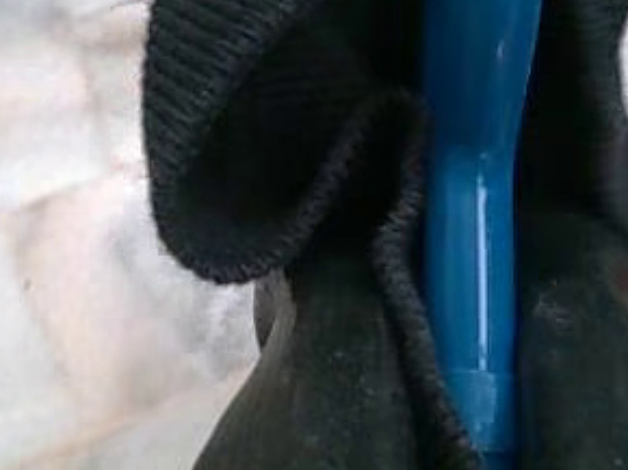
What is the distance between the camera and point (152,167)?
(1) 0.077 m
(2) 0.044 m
1
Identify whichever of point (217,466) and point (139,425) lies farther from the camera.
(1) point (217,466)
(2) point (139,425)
2
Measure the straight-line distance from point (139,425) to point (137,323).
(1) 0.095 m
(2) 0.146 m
1
